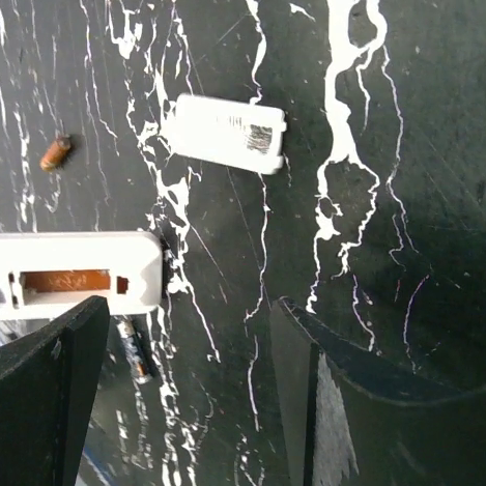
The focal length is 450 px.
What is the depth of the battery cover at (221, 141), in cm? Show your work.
True size ≈ 2.7 cm
Endpoints: (218, 164), (229, 101)
Apparent size = √((229 - 218)² + (164 - 101)²) = 64 px
Depth = focal length · true size / apparent size = 450 · 2.7 / 64 = 19.0 cm
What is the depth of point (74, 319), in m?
0.12
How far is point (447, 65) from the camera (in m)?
0.12
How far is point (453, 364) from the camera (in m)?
0.14
